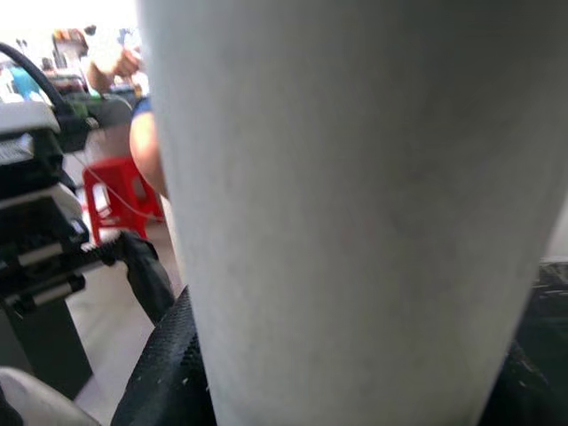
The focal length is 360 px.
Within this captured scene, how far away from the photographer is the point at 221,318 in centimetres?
6.3

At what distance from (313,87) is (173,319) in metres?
0.052

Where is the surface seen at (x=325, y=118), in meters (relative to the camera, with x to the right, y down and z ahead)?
(0.005, -0.012, 0.048)

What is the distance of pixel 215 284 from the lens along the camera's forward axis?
6.2 centimetres

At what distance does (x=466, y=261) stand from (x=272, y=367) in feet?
0.121

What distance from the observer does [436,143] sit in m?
0.048

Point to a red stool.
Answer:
[120,190]

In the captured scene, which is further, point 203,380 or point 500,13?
point 203,380

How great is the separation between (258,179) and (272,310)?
0.071ft

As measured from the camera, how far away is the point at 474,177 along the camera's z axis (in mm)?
50

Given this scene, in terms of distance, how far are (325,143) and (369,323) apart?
30 millimetres

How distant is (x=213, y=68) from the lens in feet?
0.163

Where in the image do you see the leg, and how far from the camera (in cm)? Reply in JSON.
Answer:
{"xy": [355, 204], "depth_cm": 5.1}

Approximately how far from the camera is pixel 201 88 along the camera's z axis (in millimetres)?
51

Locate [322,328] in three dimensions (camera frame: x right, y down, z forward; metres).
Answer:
(0.006, 0.019, 0.058)

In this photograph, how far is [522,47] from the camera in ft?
0.152

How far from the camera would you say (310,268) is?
0.054 meters
